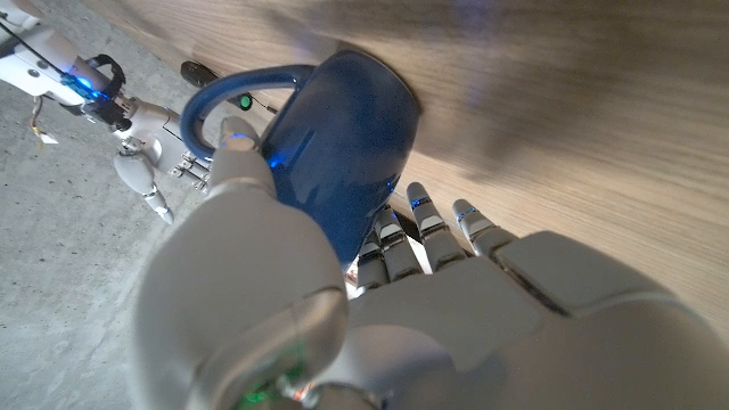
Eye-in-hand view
1. Looking at this photo, what's the depth of point x=478, y=27, in centimeters? Number only.
8.7
2. What depth would a depth sensor at the camera report for point x=592, y=60, in centimeters? Number only.
7.6
3. Checking: how far is point x=468, y=42 from my camera right now, in centimeters? Number only.
9.5
4. Compared with point x=228, y=65, is point x=535, y=157 closer to the camera? (yes/no)
yes
5. Tell me the distance from the camera to point x=463, y=39. Report lengths in centimeters. Number only.
9.5
6. Point x=84, y=166: less than 40 centimetres from camera? (yes/no)
no
7. What is the Euclidean distance between point x=478, y=27 and point x=463, y=39, in centimeters? Number only.
0.8
